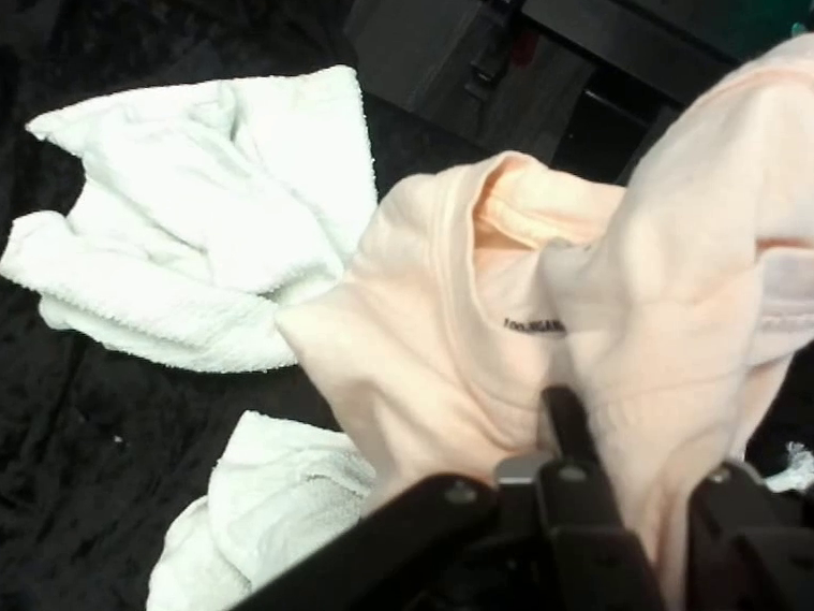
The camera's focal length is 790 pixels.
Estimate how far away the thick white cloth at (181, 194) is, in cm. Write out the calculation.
True span ≈ 19.1 cm
Endpoints: (169, 87), (202, 371)
Span in the image = √((202 − 169)² + (371 − 87)²) = 286 px
Depth = focal length × true span / span in the image = 790 × 19.1 / 286 = 52.8 cm
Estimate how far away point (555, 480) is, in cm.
12.5
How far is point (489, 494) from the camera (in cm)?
12.2
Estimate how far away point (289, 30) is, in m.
0.560
